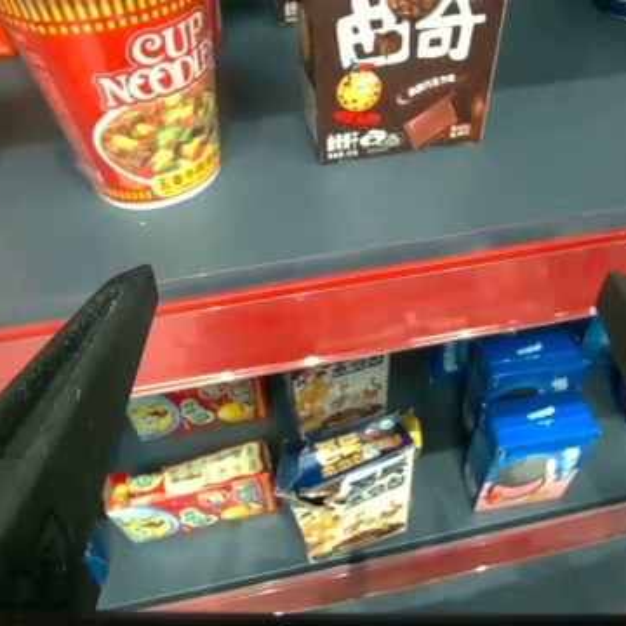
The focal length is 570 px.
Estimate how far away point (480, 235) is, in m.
0.256
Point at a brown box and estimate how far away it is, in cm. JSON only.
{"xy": [399, 54], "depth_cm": 26.1}
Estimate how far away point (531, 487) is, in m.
0.583
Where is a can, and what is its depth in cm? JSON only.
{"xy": [117, 53], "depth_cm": 20.4}
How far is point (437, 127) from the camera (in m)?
0.293
